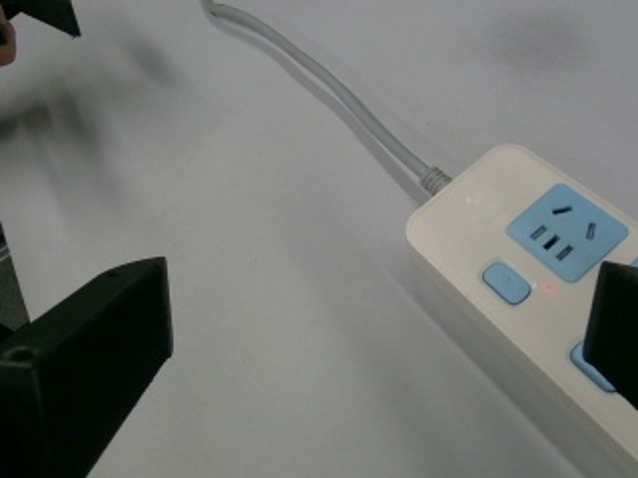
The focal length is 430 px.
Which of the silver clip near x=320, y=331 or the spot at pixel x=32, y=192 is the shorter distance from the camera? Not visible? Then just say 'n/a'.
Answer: n/a
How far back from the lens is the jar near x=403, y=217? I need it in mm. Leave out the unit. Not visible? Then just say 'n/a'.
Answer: n/a
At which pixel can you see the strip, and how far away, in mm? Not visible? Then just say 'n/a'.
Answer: x=529, y=289, 166 mm
